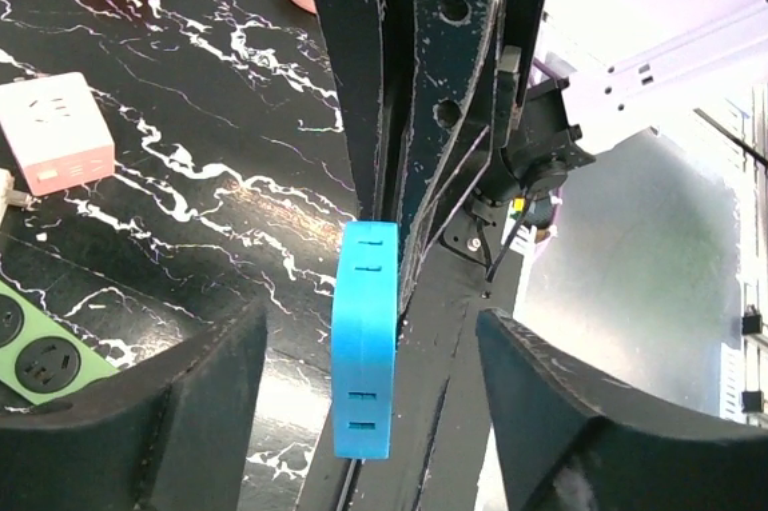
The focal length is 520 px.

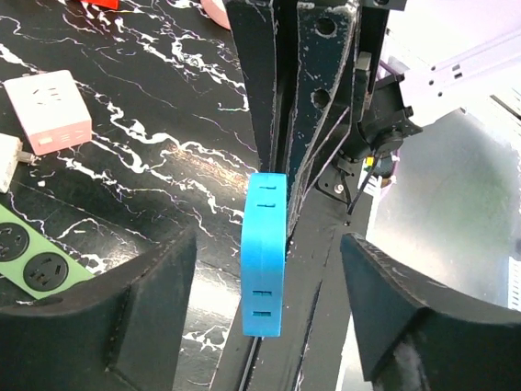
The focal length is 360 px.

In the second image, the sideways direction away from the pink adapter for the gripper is right.
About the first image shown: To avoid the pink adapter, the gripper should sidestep right.
